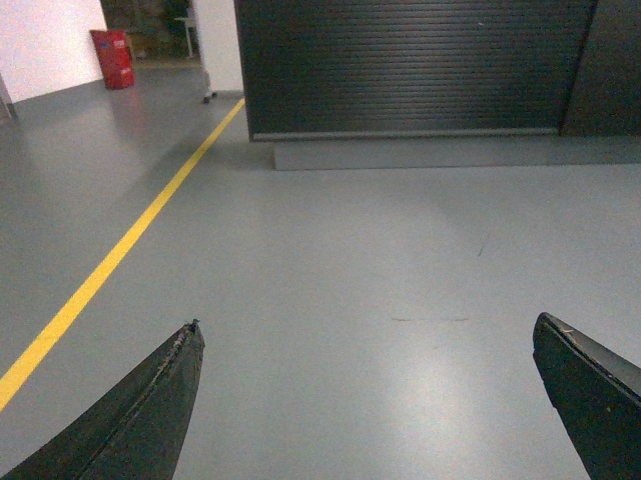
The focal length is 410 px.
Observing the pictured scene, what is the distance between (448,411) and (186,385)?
75.5cm

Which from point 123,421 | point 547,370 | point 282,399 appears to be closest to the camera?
point 123,421

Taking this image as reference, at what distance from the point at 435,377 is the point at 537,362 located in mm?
767

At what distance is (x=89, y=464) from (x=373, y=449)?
714 millimetres

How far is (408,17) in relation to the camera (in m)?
1.57

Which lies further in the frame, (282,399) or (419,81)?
(419,81)

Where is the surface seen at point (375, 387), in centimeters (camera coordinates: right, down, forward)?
(9.2, 27.2, 79.5)

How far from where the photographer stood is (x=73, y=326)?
94.9cm

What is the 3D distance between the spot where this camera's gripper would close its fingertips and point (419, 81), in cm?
178.0

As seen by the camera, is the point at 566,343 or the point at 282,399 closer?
the point at 566,343

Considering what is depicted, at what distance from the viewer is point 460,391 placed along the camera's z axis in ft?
2.56

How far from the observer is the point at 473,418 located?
0.73m

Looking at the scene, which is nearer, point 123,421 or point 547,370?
point 123,421

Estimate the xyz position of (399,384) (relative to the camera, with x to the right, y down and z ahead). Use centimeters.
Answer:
(14.0, 26.8, 80.0)

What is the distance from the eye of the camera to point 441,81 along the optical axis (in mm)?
1686

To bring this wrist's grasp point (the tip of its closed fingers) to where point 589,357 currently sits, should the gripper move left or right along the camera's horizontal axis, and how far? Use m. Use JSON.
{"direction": "right", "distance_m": 0.043}

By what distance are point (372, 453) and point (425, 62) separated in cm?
150.8

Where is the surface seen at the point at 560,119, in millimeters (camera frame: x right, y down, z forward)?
(1007, -570, 1740)

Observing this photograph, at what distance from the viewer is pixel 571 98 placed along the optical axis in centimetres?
167.7

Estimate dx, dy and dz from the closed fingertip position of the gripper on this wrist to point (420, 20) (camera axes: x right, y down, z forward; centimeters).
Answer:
(35.1, -92.7, 147.3)

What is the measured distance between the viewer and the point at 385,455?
0.68 m

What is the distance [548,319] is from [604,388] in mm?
21

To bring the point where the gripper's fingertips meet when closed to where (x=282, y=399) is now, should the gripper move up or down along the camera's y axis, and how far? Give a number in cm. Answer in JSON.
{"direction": "down", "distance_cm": 26.6}

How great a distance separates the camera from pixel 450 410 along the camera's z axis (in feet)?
2.46

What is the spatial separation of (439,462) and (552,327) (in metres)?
0.68

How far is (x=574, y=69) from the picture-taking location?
1640 millimetres

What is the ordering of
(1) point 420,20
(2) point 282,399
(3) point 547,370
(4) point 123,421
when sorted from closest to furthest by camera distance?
(4) point 123,421 → (3) point 547,370 → (2) point 282,399 → (1) point 420,20
